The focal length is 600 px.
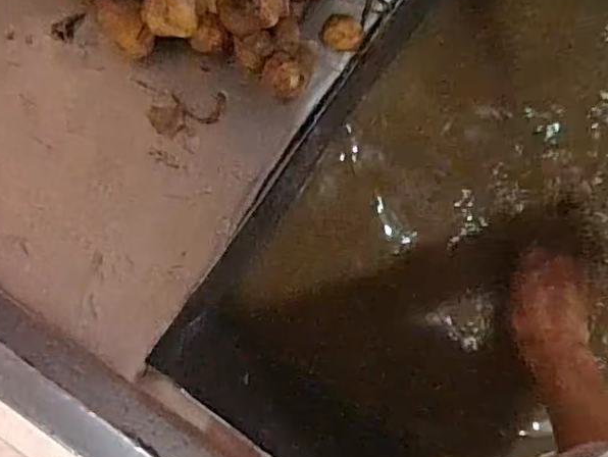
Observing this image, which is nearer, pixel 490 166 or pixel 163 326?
pixel 163 326

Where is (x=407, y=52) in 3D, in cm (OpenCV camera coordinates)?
(8.1, -13.9, 48.1)

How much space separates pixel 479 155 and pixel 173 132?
0.281m

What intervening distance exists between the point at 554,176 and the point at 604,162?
4.2cm

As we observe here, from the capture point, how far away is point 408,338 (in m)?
0.492

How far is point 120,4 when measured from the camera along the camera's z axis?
0.274 meters

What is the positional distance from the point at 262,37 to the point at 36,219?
0.142 metres

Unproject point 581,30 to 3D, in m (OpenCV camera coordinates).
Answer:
(0.214, -0.153, 0.473)

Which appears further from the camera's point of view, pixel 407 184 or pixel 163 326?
pixel 407 184

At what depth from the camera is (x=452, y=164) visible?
0.491 metres

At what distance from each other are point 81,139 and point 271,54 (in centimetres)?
10.4

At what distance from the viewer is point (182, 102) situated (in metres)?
0.294

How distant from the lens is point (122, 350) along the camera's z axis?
0.969 ft

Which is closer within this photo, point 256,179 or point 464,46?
point 256,179

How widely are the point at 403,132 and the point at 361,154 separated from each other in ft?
0.125

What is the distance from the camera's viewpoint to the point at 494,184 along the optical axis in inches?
19.17

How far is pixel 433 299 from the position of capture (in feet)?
1.622

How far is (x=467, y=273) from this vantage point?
0.493 meters

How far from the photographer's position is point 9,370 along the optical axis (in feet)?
0.934

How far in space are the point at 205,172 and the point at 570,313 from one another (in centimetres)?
31.7

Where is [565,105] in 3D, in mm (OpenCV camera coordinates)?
(204, -96, 478)
